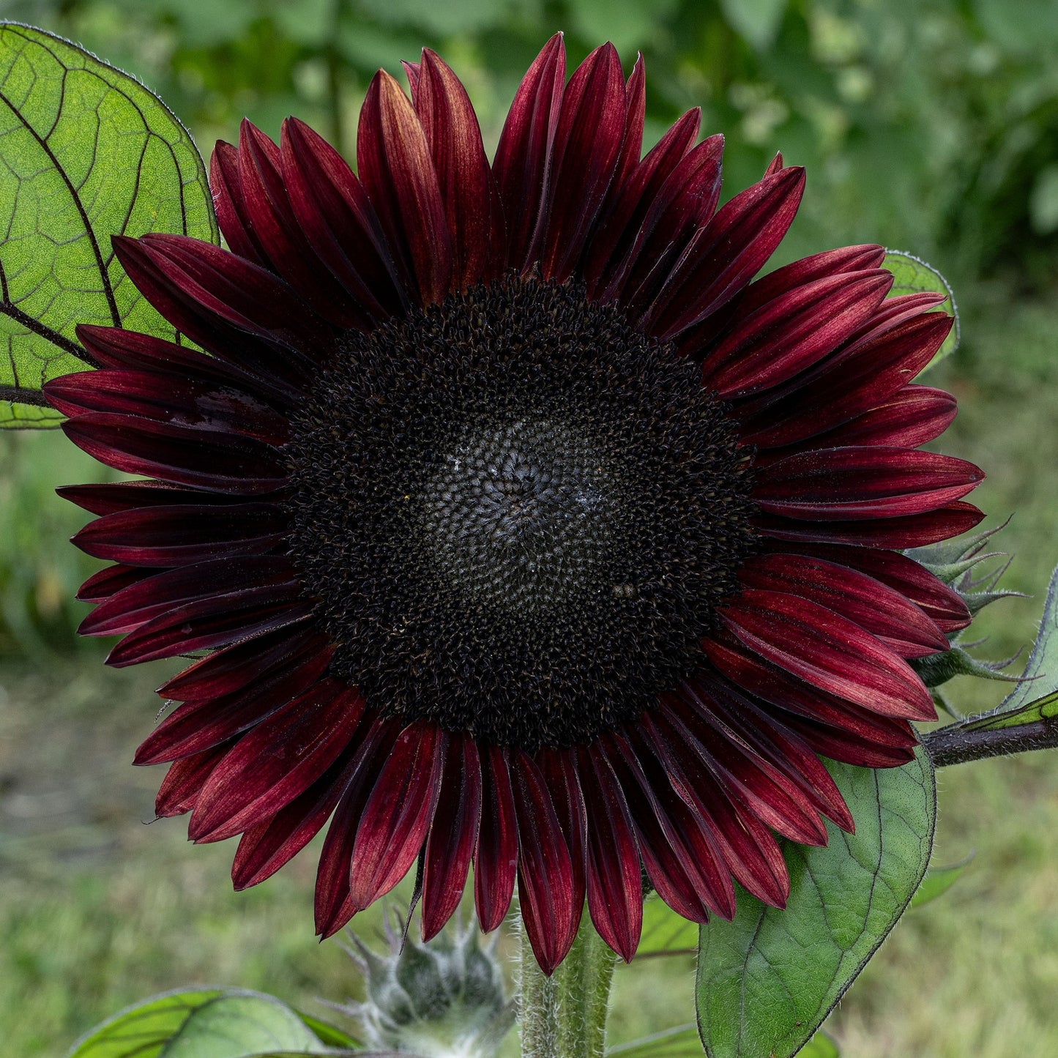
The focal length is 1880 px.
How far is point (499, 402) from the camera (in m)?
0.303
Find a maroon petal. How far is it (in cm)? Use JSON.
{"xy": [168, 402], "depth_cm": 28.9}
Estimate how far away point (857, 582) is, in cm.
29.1
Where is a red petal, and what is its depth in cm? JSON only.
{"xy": [456, 166], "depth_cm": 29.7}
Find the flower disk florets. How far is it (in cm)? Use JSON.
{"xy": [518, 514], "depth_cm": 29.7}
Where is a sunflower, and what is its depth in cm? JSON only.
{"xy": [516, 512], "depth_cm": 29.7}
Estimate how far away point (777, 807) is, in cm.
28.9
